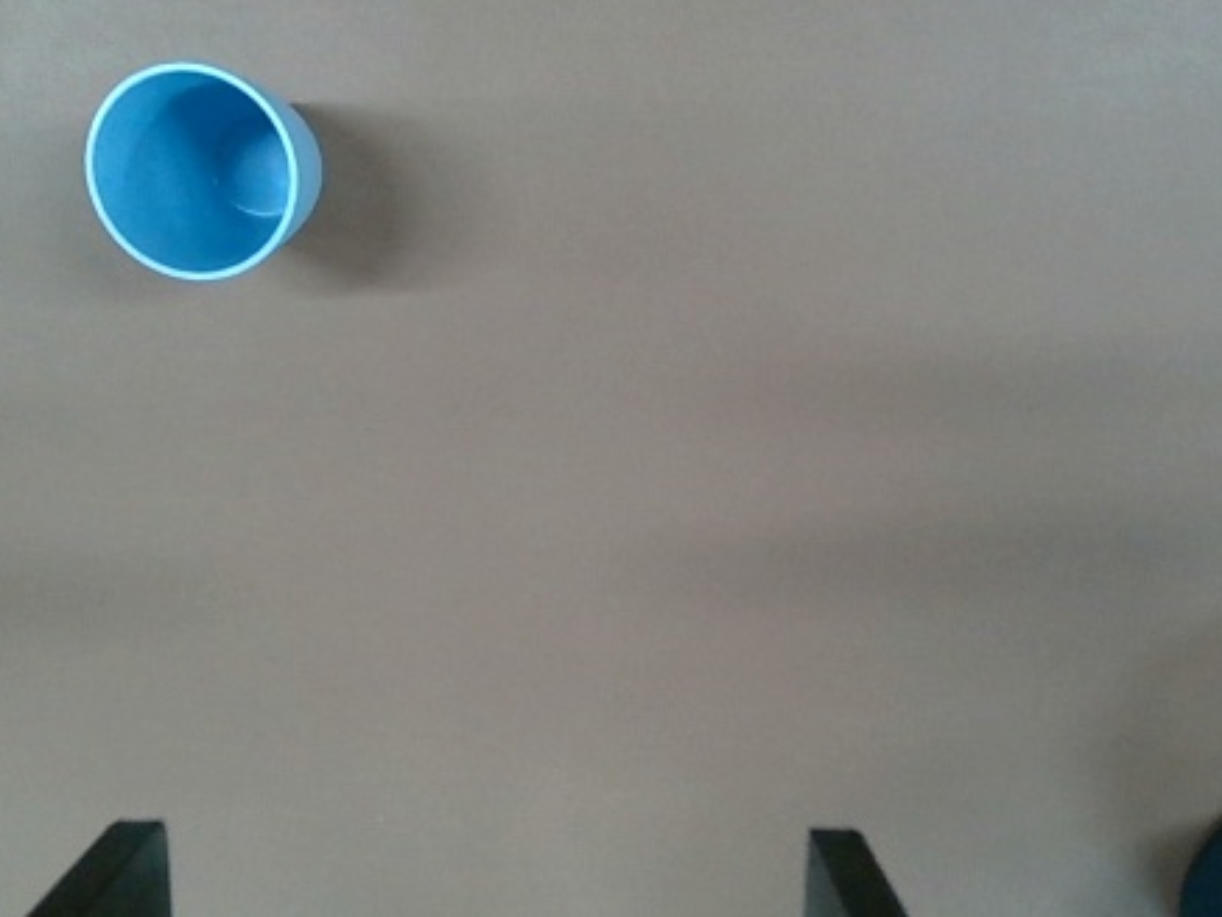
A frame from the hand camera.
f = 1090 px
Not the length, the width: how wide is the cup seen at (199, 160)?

0.082m.

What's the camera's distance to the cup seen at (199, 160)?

0.488m.

